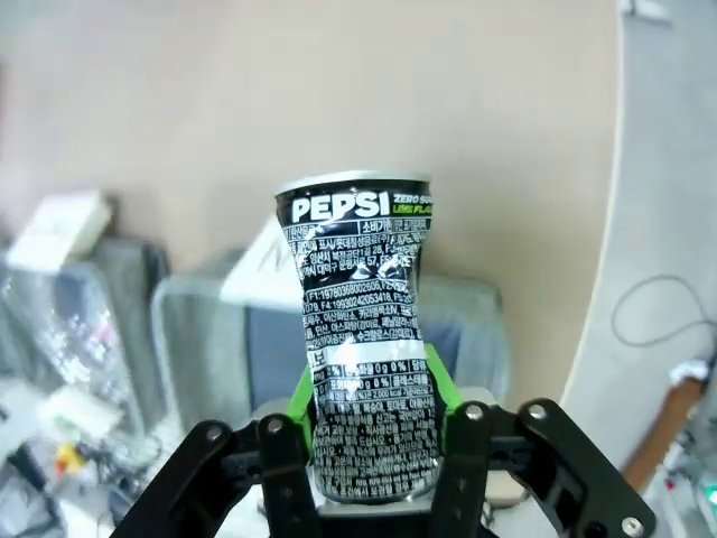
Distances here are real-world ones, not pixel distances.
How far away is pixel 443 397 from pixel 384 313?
0.030 meters

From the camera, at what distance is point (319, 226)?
121 millimetres

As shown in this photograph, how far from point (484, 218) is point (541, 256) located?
0.193 feet

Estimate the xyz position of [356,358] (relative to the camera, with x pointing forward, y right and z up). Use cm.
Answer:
(11.9, 0.2, -2.3)

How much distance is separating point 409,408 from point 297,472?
42 mm

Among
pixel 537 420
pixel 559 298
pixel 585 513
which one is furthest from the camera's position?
pixel 559 298

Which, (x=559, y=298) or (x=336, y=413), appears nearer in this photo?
(x=336, y=413)

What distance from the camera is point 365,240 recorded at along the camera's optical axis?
4.73 inches

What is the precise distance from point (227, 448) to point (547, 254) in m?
0.301

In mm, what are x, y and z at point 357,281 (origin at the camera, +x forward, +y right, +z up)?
(121, 2, 0)

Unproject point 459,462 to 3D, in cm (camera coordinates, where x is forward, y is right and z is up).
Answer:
(8.8, 2.6, -4.3)

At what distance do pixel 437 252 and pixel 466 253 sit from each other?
2.6cm

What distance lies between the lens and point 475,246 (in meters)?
0.338

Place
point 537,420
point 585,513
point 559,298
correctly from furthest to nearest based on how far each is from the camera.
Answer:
point 559,298
point 537,420
point 585,513

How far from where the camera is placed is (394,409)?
0.382ft

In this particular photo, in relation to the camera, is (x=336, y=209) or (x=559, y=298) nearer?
(x=336, y=209)

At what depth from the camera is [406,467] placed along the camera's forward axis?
0.372ft

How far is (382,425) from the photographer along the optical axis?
4.56 inches

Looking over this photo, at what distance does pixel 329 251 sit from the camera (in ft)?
0.397

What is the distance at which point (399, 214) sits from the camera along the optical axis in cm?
12.1

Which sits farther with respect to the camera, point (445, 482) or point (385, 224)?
point (385, 224)

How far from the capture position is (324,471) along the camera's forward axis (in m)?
0.115
